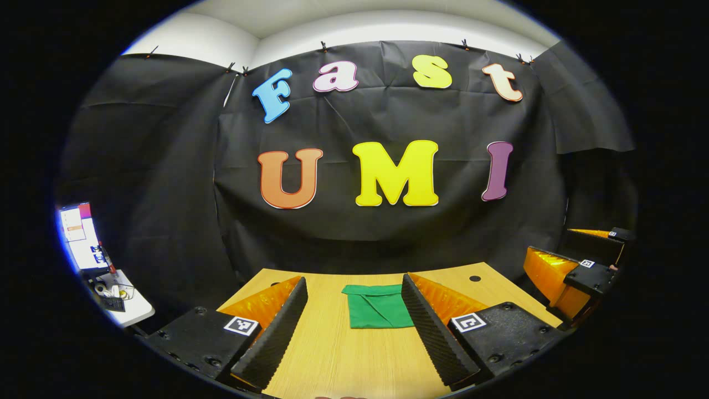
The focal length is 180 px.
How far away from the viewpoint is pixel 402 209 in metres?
0.648

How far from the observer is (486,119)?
55.5 cm

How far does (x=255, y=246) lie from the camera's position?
28.12 inches

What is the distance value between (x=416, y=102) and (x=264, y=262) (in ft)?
3.367

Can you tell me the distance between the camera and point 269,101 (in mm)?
620

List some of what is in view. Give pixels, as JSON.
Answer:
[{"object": "green shirt", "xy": [379, 307]}, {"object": "lit monitor", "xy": [83, 238]}, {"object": "small white side table", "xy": [136, 309]}, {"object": "wooden table", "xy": [332, 354]}]

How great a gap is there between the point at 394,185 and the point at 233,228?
763 millimetres

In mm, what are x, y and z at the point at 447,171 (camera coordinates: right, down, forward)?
(365, -133, 602)

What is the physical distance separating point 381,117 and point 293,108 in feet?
1.225

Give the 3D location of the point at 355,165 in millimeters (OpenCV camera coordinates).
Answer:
(13, -151, 641)

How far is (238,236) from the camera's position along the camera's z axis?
2.342ft

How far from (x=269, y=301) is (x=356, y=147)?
62.5 cm

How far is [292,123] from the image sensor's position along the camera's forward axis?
0.637 meters

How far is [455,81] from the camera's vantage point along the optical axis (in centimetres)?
52.5

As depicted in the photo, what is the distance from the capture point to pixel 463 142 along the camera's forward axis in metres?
0.571
